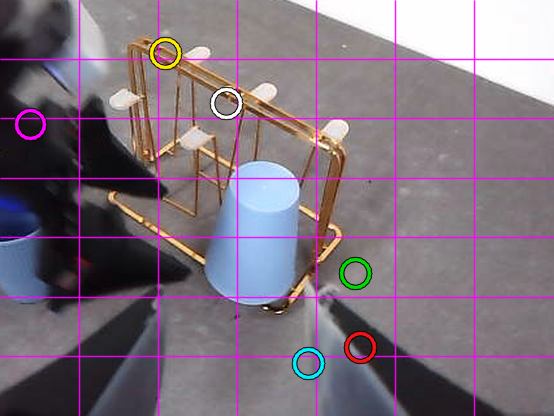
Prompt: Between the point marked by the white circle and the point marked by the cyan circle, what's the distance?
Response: Around 35.2 cm

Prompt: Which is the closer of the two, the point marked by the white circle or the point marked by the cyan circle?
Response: The point marked by the cyan circle

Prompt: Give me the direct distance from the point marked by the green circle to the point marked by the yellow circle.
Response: Around 28.1 cm

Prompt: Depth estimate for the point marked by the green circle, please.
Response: Around 59.4 cm

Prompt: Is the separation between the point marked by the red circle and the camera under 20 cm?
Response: Yes

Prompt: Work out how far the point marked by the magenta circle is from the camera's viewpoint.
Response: Around 31.4 cm

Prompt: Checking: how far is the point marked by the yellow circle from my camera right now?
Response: Around 51.1 cm

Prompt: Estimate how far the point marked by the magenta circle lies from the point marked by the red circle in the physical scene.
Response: Around 26.8 cm

